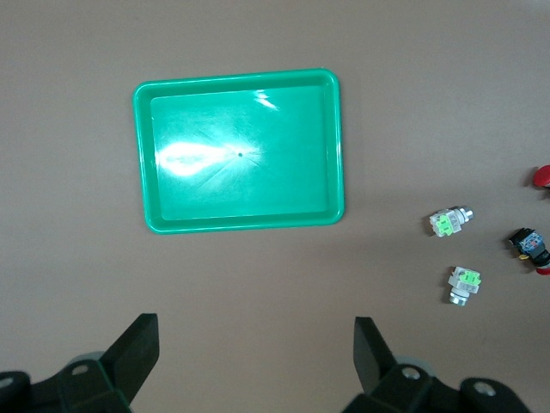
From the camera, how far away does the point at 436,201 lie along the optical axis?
0.575m

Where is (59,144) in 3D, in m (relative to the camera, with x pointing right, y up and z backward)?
(-0.380, 0.115, -0.576)

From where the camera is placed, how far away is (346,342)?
606 millimetres

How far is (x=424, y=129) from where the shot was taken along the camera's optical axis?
56.1cm

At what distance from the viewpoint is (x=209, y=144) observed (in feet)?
1.872

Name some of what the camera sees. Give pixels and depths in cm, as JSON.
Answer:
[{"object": "green tray", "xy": [240, 151], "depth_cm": 57.0}]

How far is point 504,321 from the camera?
1.960 ft

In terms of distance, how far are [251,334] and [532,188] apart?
1.821 ft

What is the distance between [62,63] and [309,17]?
0.424 meters

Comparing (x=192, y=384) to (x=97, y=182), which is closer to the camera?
(x=97, y=182)

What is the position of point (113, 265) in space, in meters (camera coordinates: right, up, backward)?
(-0.297, -0.100, -0.599)

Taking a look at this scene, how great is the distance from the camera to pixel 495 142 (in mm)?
561

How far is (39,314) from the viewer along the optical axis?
61.2cm

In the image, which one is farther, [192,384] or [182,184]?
[192,384]

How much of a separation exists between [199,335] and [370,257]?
1.118 ft

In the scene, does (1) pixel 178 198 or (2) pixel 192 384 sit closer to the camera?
(1) pixel 178 198

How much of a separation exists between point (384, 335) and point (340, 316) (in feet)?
0.292

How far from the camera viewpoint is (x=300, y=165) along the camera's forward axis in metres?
0.570
